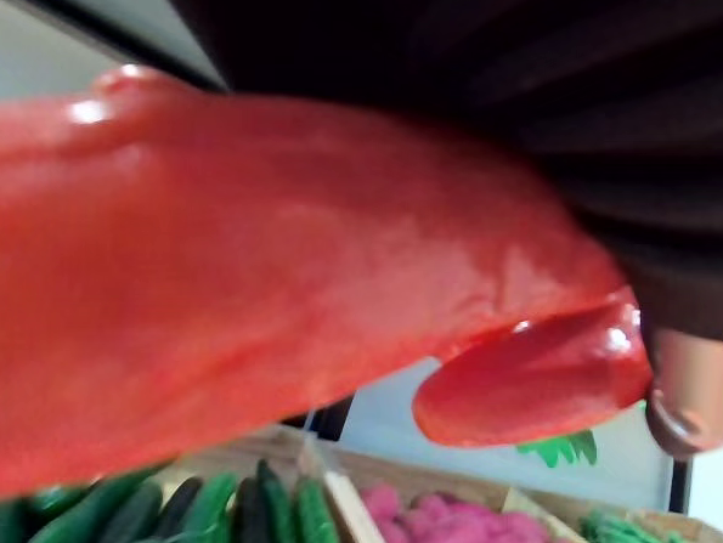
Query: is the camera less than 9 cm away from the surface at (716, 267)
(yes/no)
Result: yes
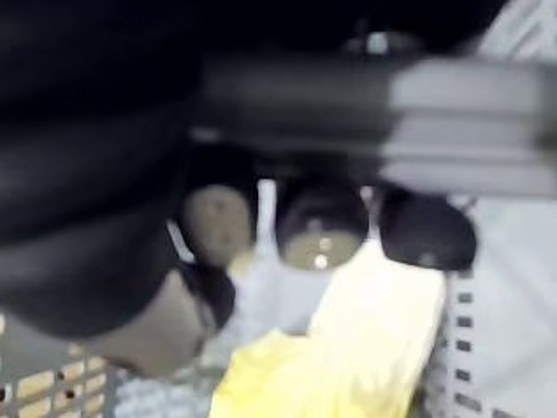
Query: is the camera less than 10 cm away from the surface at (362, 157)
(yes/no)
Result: yes
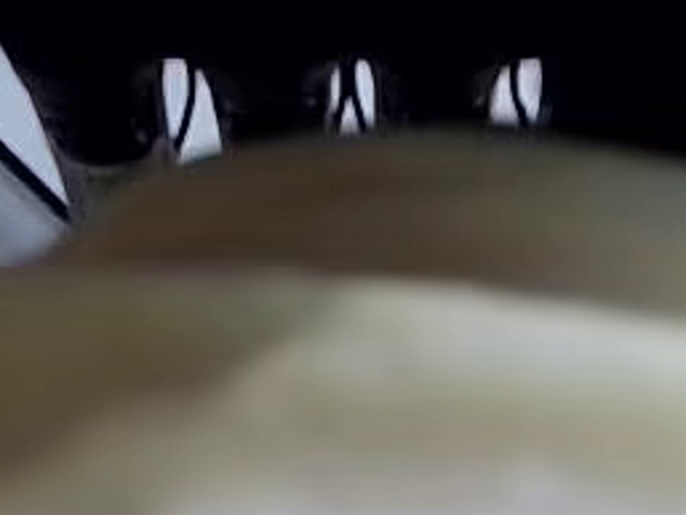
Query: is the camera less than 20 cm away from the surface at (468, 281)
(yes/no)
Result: yes
